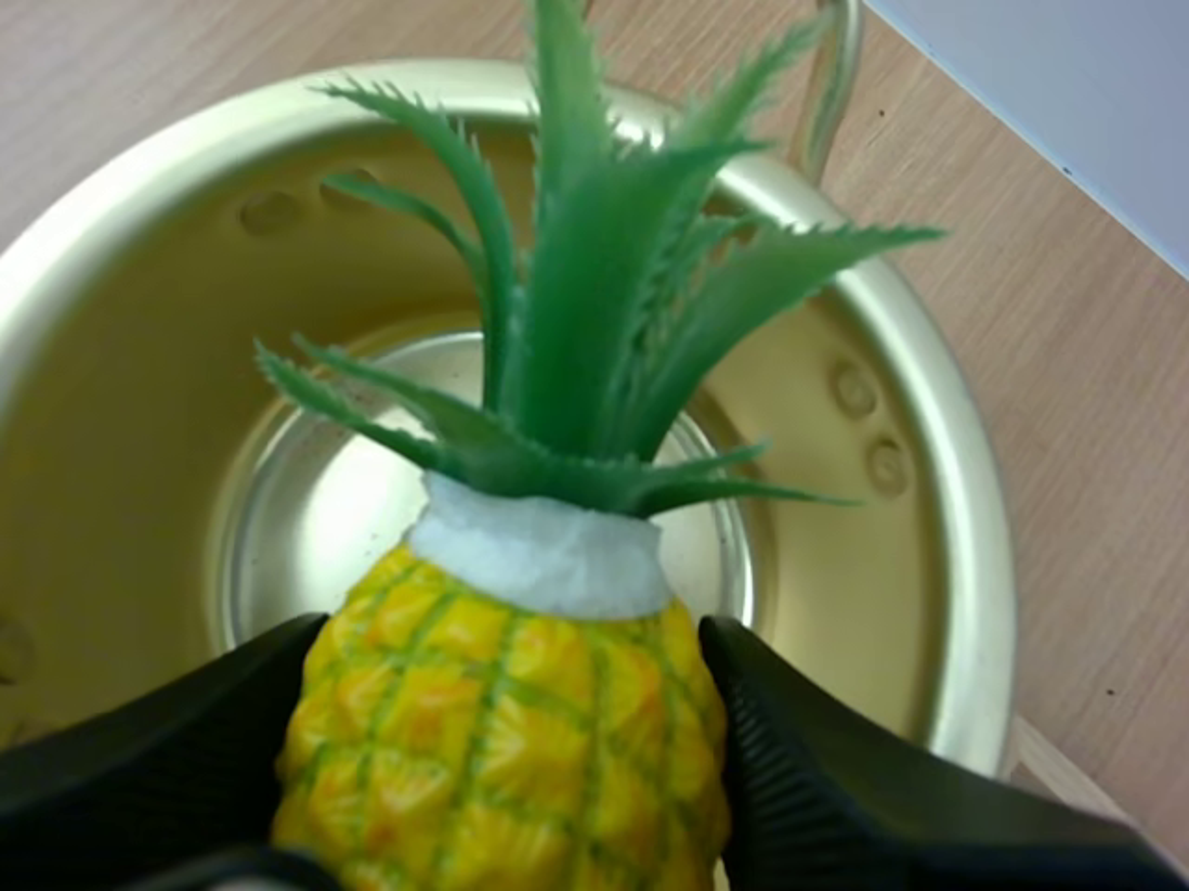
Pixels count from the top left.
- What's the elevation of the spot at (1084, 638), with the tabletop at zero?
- It's 0 mm up.
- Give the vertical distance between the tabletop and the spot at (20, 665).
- It's 56 mm up.
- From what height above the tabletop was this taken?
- It's 177 mm up.
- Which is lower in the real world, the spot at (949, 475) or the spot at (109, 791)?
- It's the spot at (949, 475).
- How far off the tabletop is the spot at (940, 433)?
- Its height is 74 mm.
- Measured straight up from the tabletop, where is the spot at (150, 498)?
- It's 34 mm up.
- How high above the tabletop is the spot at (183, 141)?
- It's 72 mm up.
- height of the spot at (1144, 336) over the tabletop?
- It's 0 mm up.
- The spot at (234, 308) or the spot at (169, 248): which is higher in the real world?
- It's the spot at (169, 248).
